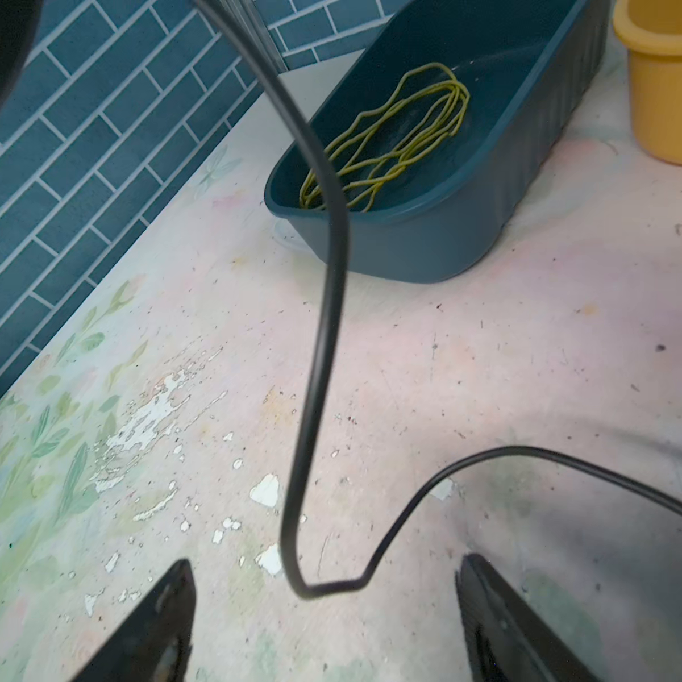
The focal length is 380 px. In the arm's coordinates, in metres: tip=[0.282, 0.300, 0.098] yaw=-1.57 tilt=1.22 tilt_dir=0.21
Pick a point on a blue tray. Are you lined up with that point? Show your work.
Blue tray: at (523, 50)
Where the gripper would land if it went straight down: (425, 622)
Offset right in the picture ≈ 0.149 m
Offset up in the picture ≈ 0.343 m
Picture right, in the arm's axes = (cos(yaw), sin(yaw)) = (cos(-1.57), sin(-1.57)) = (0.001, -1.000)
Picture up, in the arm's axes = (-sin(yaw), cos(yaw)) = (1.000, 0.001)
Move = offset right · picture right + offset up · picture up = 0.149 · (0.001, -1.000) + 0.343 · (1.000, 0.001) = (0.343, -0.149) m
New position = tip + move = (0.282, 0.300) + (0.343, -0.149) = (0.625, 0.151) m
Distance to move = √(0.343² + (-0.149)²) = 0.374 m
Lined up (within 0.02 m)? 0.374 ≥ 0.02, so no
